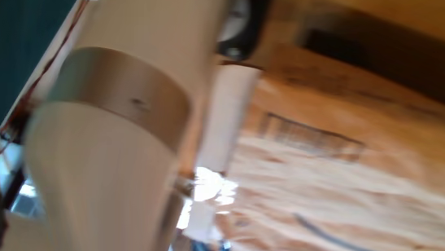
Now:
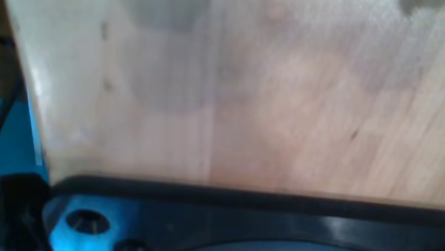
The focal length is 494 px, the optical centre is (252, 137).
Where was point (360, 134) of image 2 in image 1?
out of view
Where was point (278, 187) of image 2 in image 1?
out of view
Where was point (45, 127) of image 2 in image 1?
out of view
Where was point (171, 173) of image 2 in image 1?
out of view
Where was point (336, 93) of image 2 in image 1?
out of view
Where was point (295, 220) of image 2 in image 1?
out of view
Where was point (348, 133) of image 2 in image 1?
out of view
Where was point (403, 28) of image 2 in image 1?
out of view
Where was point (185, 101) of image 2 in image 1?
out of view
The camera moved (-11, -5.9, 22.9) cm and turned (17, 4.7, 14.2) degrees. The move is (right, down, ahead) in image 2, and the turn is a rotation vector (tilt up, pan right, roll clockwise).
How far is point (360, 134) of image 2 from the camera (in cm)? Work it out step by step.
Match in image 1: out of view, so can't triangulate
Depth by eye ~ 12.0 cm
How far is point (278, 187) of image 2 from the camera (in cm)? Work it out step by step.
Match in image 1: out of view, so can't triangulate
Depth by eye ~ 13.4 cm
